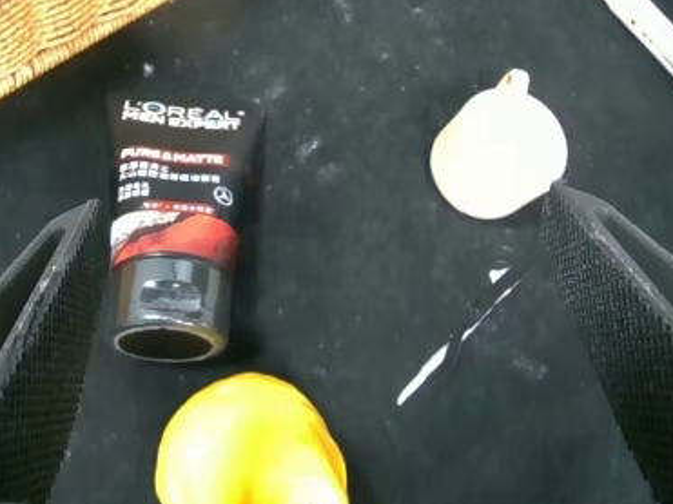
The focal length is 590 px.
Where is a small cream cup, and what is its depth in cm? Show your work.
Location: (496, 151)
Edges: (439, 190), (553, 114)
Size in pixels = √((553 − 439)² + (190 − 114)²) = 137 px
True size ≈ 6.4 cm
Depth = focal length × true size ÷ size in pixels = 590 × 6.4 ÷ 137 = 27.6 cm
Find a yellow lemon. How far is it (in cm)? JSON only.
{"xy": [249, 463], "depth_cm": 18.7}
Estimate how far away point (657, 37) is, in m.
0.346
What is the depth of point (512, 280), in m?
0.294
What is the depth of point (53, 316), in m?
0.089
